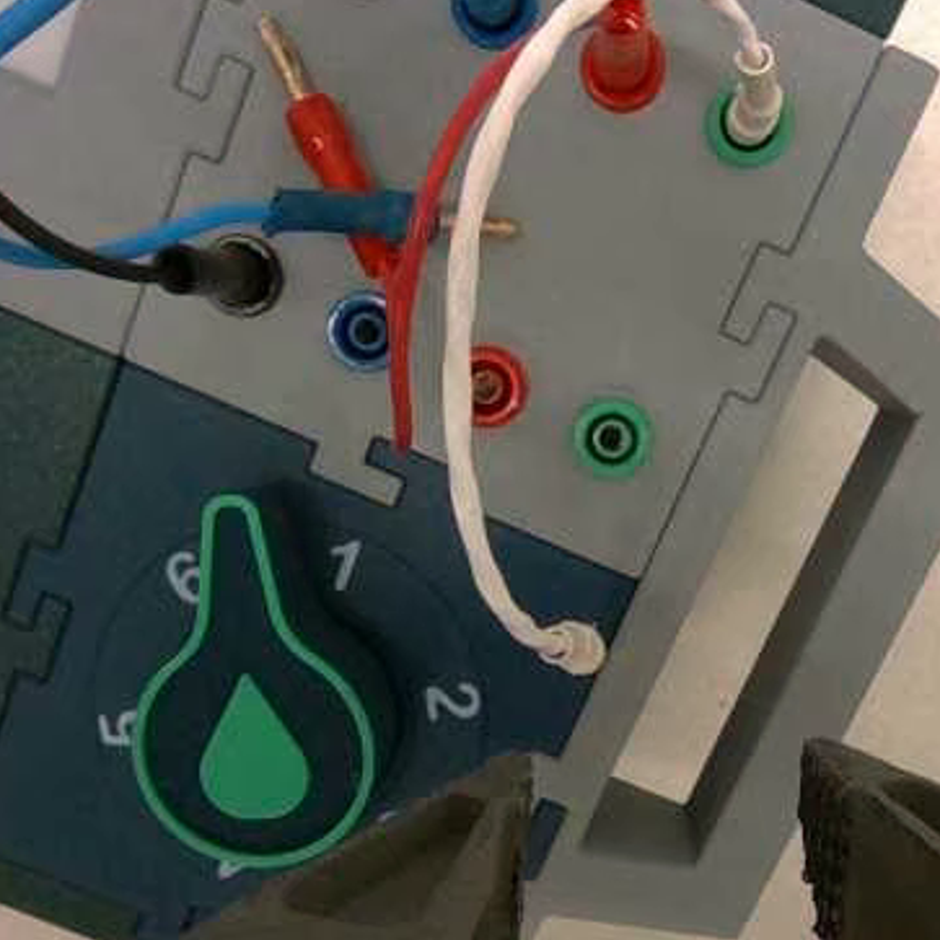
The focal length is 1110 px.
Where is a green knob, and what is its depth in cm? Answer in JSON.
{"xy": [268, 705], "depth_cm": 18.2}
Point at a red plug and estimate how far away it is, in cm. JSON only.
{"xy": [625, 58], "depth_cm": 17.1}
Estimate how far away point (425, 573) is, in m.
0.198
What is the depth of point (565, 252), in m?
0.185
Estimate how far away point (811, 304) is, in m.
0.187
